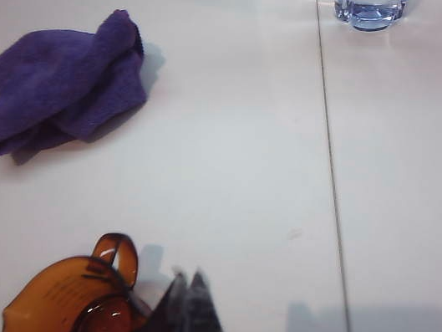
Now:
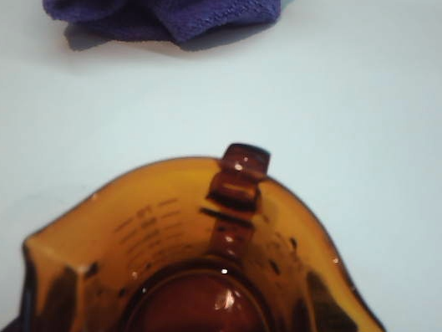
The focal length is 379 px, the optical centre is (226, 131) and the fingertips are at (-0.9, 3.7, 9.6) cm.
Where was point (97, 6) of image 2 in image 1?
[21, 138]
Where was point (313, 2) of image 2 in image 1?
[171, 76]
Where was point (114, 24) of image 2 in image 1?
[38, 141]
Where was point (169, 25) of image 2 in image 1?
[71, 133]
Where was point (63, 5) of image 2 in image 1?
out of view
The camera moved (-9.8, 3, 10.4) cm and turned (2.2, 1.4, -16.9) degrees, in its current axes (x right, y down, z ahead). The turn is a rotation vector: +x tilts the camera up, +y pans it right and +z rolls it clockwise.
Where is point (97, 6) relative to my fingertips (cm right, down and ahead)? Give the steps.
In image 1: (21, 138)
Lens distortion: small
Corrected for the turn = (21, 138) rotated by (-2.2, -1.4, 16.9) degrees = (14, 91)
Shift in y = 91 − 6 = 85 px
Pixels from centre = 91 − 131 = -40 px
Depth = (focal length × move down − pixels from centre × move ahead) / shift = (379 × 3 − (-40) × 10.4) / 85 = (1137 − (-416)) / 85 = 1553 / 85 = 18.3 cm
Right of the camera = (x − centre x) × depth / focal length = (97 − 226) × 18.3 / 379 = -6.2 cm
Down from the camera = (y − centre y) × depth / focal length = (6 − 131) × 18.3 / 379 = -6.0 cm
From the fingertips = (right, down, depth) − fingertips = (-6.2, -6.0, 18.3) − (-0.9, 3.7, 9.6) = (-5.3, -9.7, 8.7) cm
Is that point where the fingertips would close? no
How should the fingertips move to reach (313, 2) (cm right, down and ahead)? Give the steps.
In image 1: (171, 76)
Lens distortion: small
Corrected for the turn = (171, 76) rotated by (-2.2, -1.4, 16.9) degrees = (178, 76)
Shift in x = 178 − 313 = -135 px
Pixels from centre = 178 − 226 = -48 px
Depth = (focal length × move right − pixels from centre × move ahead) / shift = (379 × (-9.8) − (-48) × 10.4) / (-135) = (-3714.2 − (-499.2)) / (-135) = -3215 / (-135) = 23.8 cm
Right of the camera = (x − centre x) × depth / focal length = (313 − 226) × 23.8 / 379 = 5.5 cm
Down from the camera = (y − centre y) × depth / focal length = (2 − 131) × 23.8 / 379 = -8.1 cm
From the fingertips = (right, down, depth) − fingertips = (5.5, -8.1, 23.8) − (-0.9, 3.7, 9.6) = (6.4, -11.8, 14.2) cm
Is that point where the fingertips would close? no
